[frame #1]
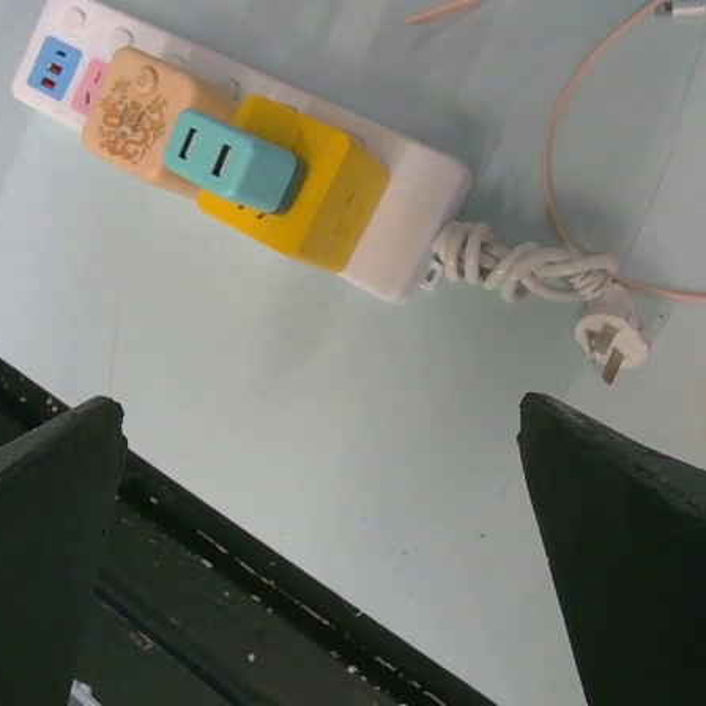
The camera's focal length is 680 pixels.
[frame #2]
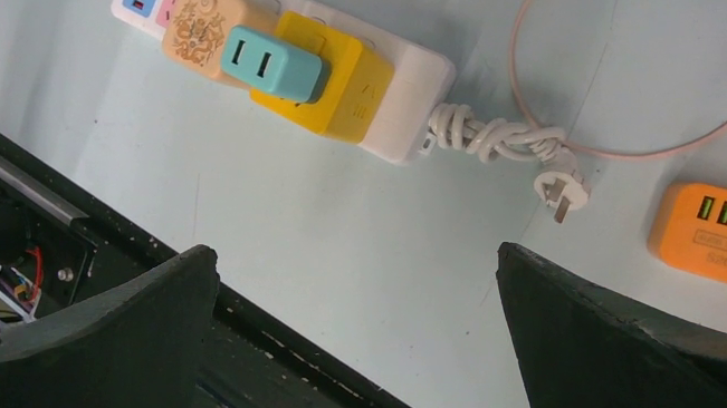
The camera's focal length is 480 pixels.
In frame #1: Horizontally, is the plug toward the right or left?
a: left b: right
b: right

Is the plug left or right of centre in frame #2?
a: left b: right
b: right

